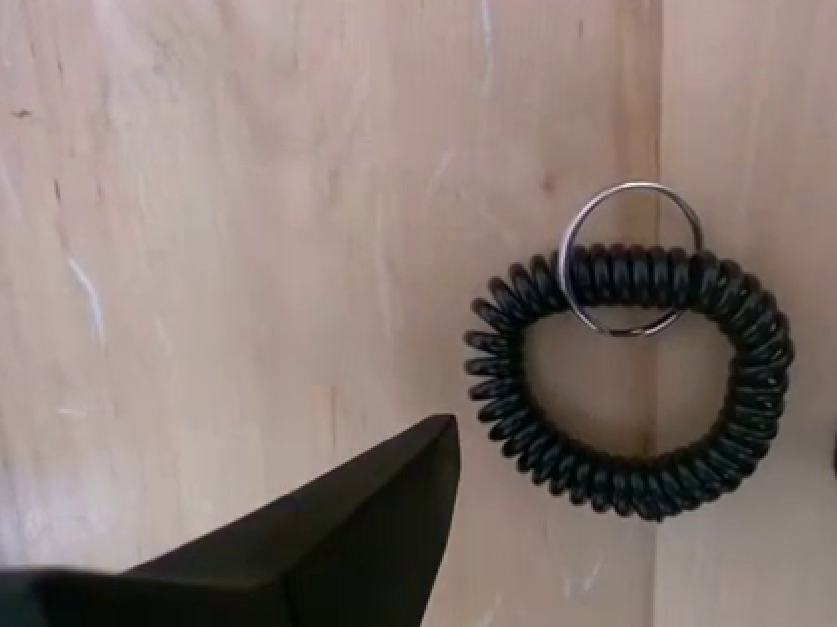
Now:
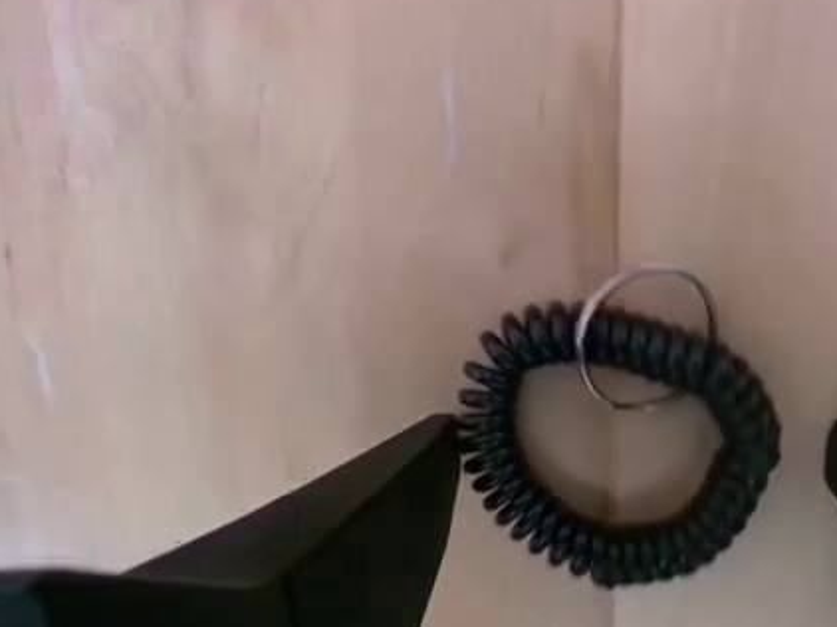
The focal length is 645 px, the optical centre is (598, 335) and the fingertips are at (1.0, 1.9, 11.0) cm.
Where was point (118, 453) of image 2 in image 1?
[167, 388]
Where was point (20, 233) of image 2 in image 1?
[67, 166]
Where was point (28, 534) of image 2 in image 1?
[89, 468]
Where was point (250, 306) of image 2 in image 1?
[290, 238]
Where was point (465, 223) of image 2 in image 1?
[503, 153]
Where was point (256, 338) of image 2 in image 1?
[297, 270]
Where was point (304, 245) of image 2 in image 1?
[342, 174]
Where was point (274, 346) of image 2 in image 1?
[314, 278]
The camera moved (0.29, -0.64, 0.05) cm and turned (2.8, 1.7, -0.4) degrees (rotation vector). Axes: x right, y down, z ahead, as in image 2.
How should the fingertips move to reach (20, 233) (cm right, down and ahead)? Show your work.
Match in image 1: (67, 166)
Lens distortion: small
Without the rotation = (67, 166) rotated by (-2.8, -1.7, 0.4) degrees = (42, 192)
Parallax in y = 192 - 233 = -41 px
Pixels from centre = 192 - 335 = -143 px
Depth = (focal length * move down - pixels from centre * move ahead) / parallax = (645 * (-0.64) - (-143) * 0.05) / (-41) = (-412.8 - (-7.15)) / (-41) = -405.65 / (-41) = 9.9 cm
Right of the camera = (x - centre x) * depth / focal length = (20 - 598) * 9.9 / 645 = -8.9 cm
Down from the camera = (y - centre y) * depth / focal length = (233 - 335) * 9.9 / 645 = -1.6 cm
From the fingertips = (right, down, depth) - fingertips = (-8.9, -1.6, 9.9) - (1.0, 1.9, 11.0) = (-9.9, -3.5, -1.1) cm
Between the fingers? no
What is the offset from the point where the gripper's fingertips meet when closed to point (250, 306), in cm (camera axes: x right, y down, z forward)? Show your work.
Match in image 1: (290, 238)
Lens distortion: small
Without the rotation = (290, 238) rotated by (-2.8, -1.7, 0.4) degrees = (269, 267)
Parallax in y = 267 - 306 = -39 px
Pixels from centre = 267 - 335 = -68 px
Depth = (focal length * move down - pixels from centre * move ahead) / parallax = (645 * (-0.64) - (-68) * 0.05) / (-39) = (-412.8 - (-3.4)) / (-39) = -409.4 / (-39) = 10.5 cm
Right of the camera = (x - centre x) * depth / focal length = (250 - 598) * 10.5 / 645 = -5.7 cm
Down from the camera = (y - centre y) * depth / focal length = (306 - 335) * 10.5 / 645 = -0.5 cm
From the fingertips = (right, down, depth) - fingertips = (-5.7, -0.5, 10.5) - (1.0, 1.9, 11.0) = (-6.7, -2.4, -0.5) cm
Between the fingers? no
